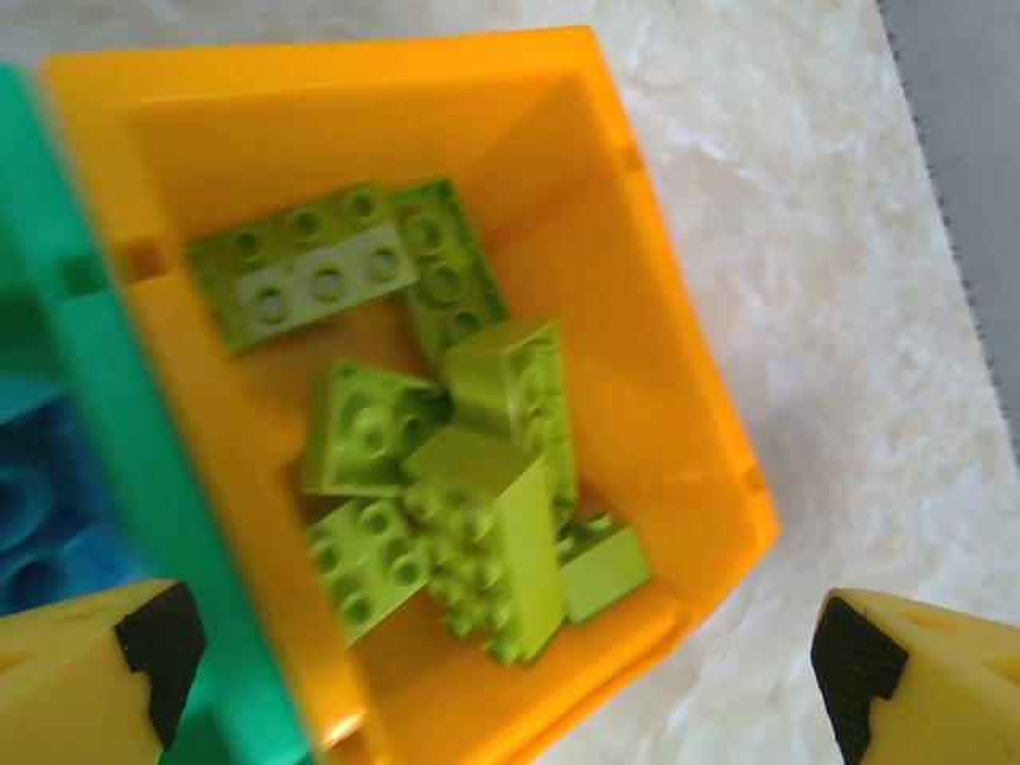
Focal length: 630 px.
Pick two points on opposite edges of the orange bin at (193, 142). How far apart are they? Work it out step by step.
Real size ≈ 17.4 cm
Opposite edges: (313, 46), (568, 729)
Size in pixels = √((568 − 313)² + (729 − 46)²) = 729 px
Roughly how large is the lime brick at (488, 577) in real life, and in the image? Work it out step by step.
Real size ≈ 6.4 cm
Opposite edges: (465, 430), (502, 661)
Size in pixels = √((502 − 465)² + (661 − 430)²) = 234 px
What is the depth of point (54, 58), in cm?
9.9
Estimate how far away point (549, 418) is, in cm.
17.9
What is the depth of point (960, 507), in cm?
34.6
